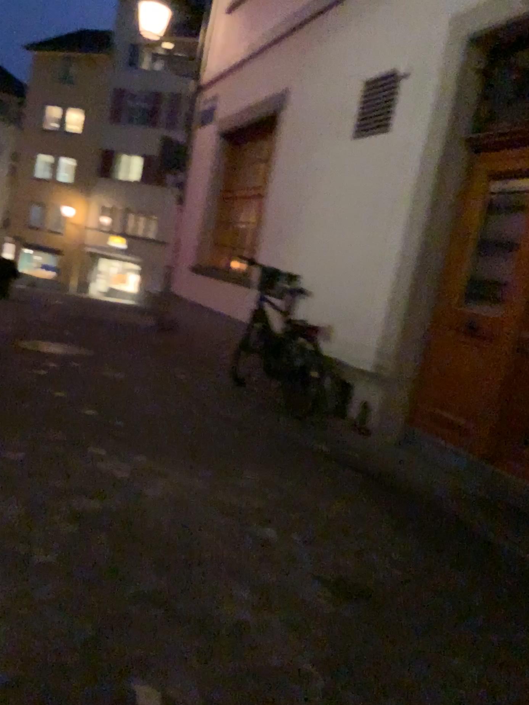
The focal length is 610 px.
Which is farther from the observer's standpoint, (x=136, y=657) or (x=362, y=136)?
(x=362, y=136)

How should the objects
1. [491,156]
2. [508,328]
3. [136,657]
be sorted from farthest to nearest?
1. [491,156]
2. [508,328]
3. [136,657]

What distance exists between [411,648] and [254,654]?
0.56 metres

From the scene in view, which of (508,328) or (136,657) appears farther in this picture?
(508,328)

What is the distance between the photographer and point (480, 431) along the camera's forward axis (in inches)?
155

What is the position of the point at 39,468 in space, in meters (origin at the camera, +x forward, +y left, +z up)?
(3.00, 1.10, -0.57)

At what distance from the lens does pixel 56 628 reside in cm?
187

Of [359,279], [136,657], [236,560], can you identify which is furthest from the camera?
[359,279]

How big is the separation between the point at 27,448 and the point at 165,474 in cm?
73

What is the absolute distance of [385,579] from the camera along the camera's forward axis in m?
2.51

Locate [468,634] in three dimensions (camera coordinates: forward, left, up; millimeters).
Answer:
(2234, -739, -1020)

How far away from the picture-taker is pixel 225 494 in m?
3.14

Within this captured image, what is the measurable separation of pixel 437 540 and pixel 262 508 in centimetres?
87

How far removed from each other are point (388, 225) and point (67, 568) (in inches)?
124

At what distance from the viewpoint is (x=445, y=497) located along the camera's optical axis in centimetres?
357

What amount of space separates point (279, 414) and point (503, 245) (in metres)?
2.06

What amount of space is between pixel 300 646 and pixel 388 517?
4.38ft

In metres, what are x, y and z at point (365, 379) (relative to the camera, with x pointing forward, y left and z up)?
(4.47, -0.74, -0.20)

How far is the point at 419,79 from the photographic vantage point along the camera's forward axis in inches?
168

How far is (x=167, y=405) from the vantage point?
15.0ft

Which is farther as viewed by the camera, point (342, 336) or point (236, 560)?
point (342, 336)

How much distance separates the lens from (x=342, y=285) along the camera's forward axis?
4.79 meters

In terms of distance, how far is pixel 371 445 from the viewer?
14.2ft
